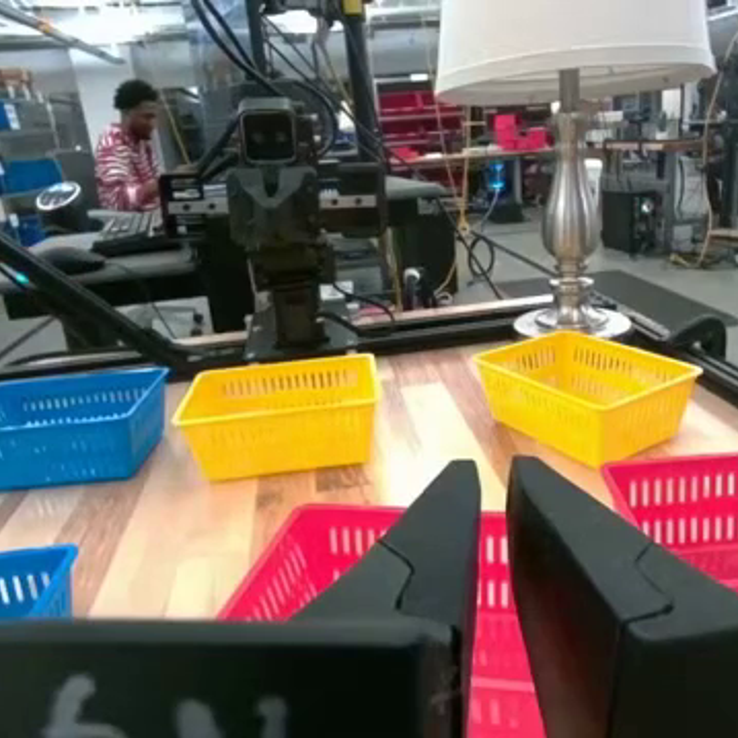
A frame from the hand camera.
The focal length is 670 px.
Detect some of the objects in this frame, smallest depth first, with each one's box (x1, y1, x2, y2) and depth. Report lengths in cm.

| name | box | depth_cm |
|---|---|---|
| yellow plastic basket | [173, 354, 380, 481] | 50.3 |
| table lamp | [436, 0, 713, 337] | 55.2 |
| yellow plastic basket | [477, 331, 701, 467] | 55.4 |
| blue storage bin | [4, 158, 62, 193] | 335.2 |

